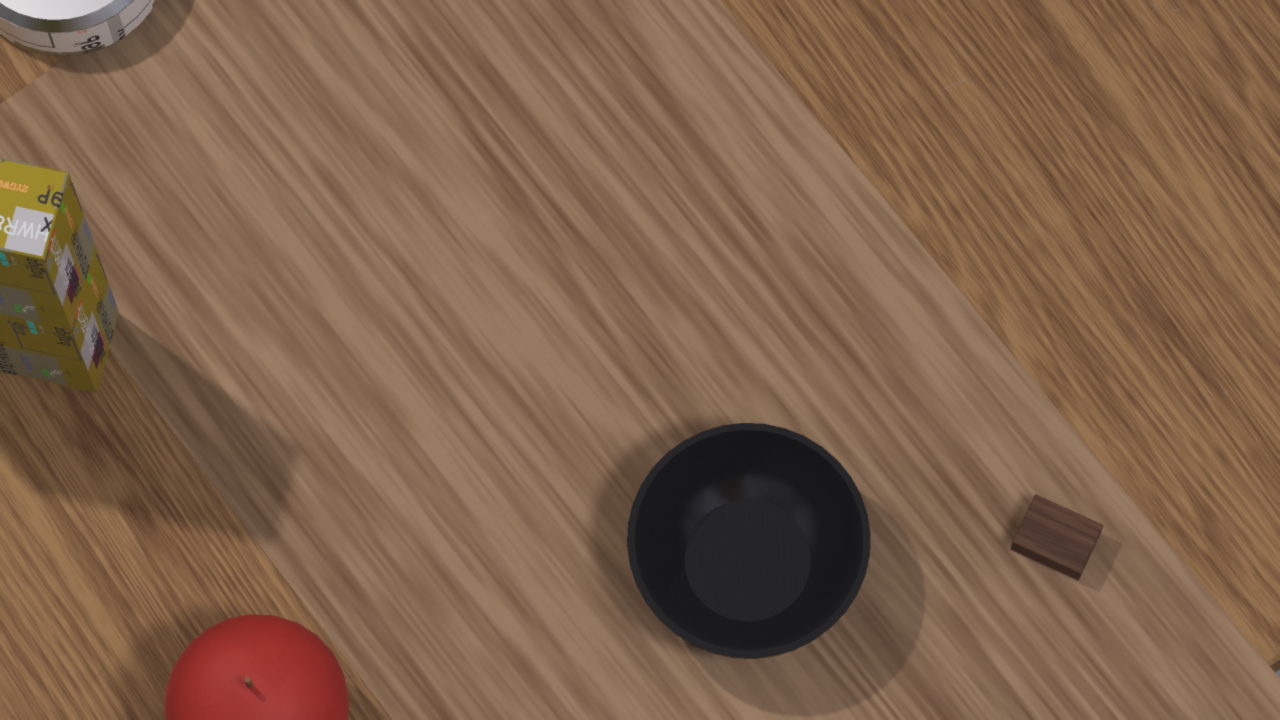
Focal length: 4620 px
What's the actual width across the bowl @ (748, 540), in feet?
=> 0.3
What's the actual width across the block @ (1056, 537), in feet?
=> 0.1
Tell me how far into the scene the bowl @ (748, 540) sits, measured from the camera. Answer in feet.
=> 6.2
What's the camera depth reading for the block @ (1056, 537), in feet?
=> 6.1
